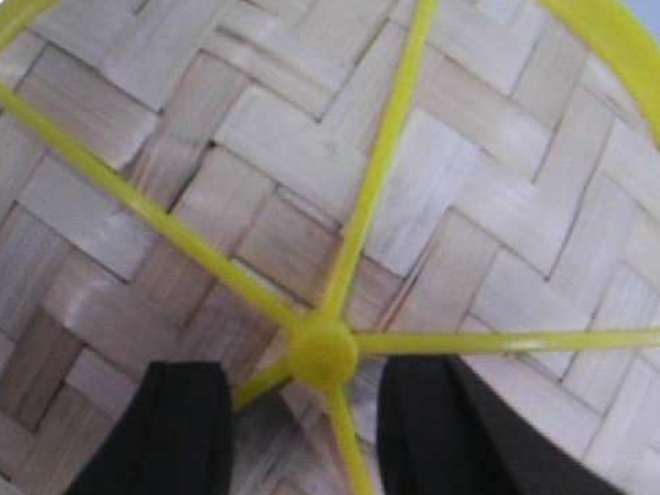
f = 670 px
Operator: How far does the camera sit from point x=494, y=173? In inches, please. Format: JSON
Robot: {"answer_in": 6.0}
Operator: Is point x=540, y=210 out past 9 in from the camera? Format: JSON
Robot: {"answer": false}
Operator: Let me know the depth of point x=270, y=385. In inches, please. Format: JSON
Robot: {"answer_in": 5.6}
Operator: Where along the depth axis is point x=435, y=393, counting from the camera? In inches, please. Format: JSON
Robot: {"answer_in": 4.1}
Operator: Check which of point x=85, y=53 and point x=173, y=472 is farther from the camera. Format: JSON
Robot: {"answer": "point x=85, y=53"}
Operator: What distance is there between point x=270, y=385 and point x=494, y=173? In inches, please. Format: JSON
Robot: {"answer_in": 2.7}
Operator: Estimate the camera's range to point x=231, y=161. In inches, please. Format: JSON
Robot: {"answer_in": 5.7}
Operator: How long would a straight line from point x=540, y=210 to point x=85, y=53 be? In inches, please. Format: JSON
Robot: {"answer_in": 4.3}
